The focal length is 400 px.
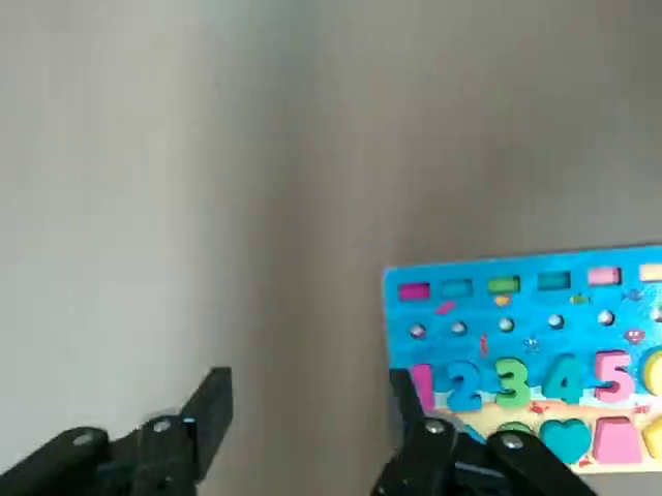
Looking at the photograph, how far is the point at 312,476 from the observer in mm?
347

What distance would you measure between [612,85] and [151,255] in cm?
40.1

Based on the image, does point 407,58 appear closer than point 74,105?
Yes

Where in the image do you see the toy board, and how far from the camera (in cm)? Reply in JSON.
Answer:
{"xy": [528, 362], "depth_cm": 32.2}

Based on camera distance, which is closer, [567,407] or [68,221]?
[567,407]

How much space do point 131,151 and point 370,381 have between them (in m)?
0.29

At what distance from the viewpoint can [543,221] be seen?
319 mm

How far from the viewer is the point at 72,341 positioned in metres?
0.36

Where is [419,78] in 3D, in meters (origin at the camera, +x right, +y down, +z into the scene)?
(0.070, -0.141, 0.321)

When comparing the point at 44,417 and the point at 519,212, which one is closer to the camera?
the point at 519,212

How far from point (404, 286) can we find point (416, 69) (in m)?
0.18

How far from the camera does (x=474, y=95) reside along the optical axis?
318 millimetres

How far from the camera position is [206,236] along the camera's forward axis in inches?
13.58

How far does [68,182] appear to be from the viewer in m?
0.35

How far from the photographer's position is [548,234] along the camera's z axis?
0.32 meters

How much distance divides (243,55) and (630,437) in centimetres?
44.0

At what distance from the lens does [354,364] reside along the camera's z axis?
0.34 meters

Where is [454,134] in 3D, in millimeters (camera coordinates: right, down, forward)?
(98, -96, 321)
